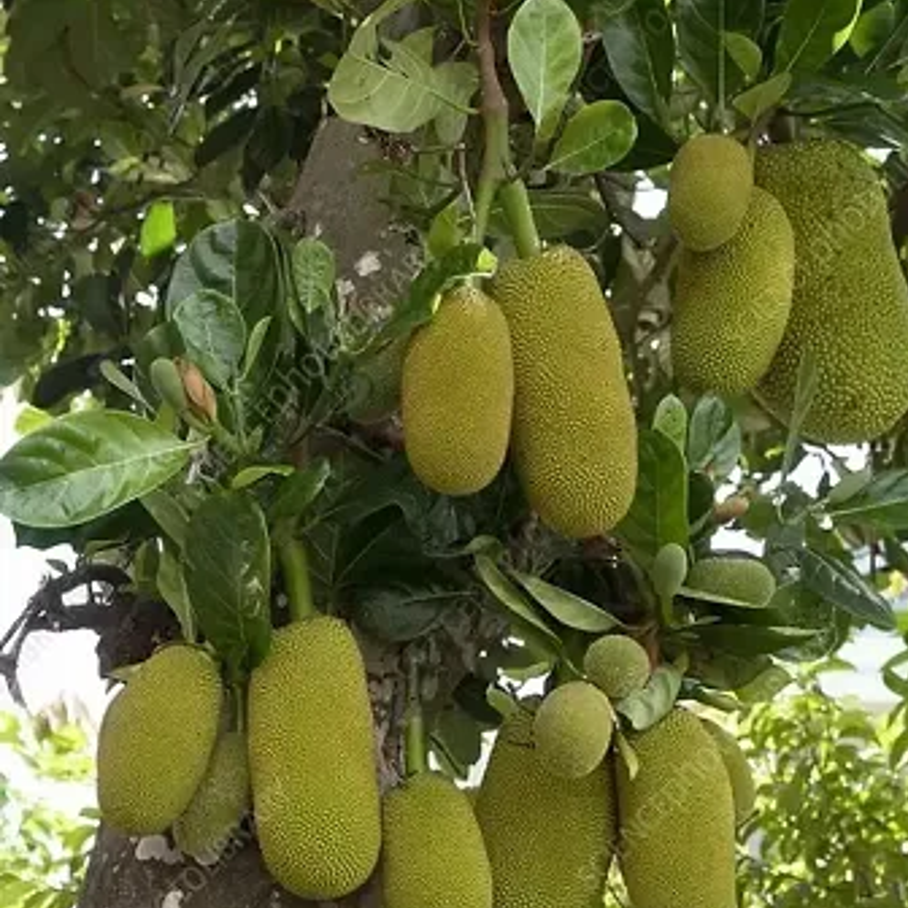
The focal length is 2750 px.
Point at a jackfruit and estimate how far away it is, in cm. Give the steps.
Pixel: (841, 295)
Edges: (822, 141), (858, 441)
Apparent size = √((858 − 822)² + (441 − 141)²) = 302 px
True size ≈ 30.4 cm
Depth = focal length × true size ÷ apparent size = 2750 × 30.4 ÷ 302 = 276.8 cm
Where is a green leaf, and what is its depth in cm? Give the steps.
Pixel: (231, 576)
Edges: (222, 493), (239, 668)
Apparent size = √((239 − 222)² + (668 − 493)²) = 176 px
True size ≈ 15.6 cm
Depth = focal length × true size ÷ apparent size = 2750 × 15.6 ÷ 176 = 243.8 cm
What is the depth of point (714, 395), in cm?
269.6
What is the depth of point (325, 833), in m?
2.362
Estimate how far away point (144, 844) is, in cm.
243.1
